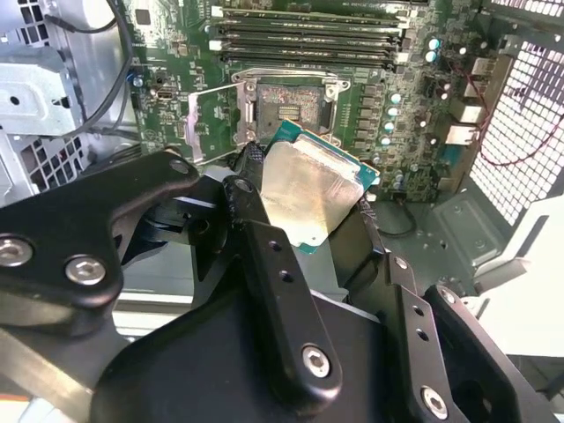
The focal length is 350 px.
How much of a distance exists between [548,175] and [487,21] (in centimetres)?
13.6

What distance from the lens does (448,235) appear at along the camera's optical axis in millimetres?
293

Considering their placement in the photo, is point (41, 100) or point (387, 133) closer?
point (41, 100)

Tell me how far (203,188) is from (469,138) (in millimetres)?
270

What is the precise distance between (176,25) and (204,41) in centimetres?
2.4

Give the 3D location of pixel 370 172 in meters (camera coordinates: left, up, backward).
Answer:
(-0.036, 0.015, -0.140)

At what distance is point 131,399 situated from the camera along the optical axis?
2.00 inches

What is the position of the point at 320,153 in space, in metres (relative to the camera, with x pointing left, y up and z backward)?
(-0.015, 0.021, -0.134)

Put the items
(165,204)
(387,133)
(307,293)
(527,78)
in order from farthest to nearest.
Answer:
(387,133) > (527,78) > (165,204) > (307,293)

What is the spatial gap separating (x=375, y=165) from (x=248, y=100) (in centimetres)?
13.8

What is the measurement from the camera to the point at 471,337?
0.311 feet

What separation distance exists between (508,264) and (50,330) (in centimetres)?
26.9

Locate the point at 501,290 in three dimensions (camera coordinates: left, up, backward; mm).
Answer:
(-153, -56, -239)

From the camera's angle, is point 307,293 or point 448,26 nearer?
point 307,293

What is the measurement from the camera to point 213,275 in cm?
9.8

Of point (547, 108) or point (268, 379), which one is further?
point (547, 108)

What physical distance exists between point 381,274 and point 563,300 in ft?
0.736

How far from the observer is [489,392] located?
85mm

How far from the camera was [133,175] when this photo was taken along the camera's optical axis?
8.9cm

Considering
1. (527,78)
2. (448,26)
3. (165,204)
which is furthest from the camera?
(448,26)

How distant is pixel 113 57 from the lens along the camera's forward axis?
0.307 m

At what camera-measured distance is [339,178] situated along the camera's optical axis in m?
0.138

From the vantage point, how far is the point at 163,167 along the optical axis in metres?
0.098
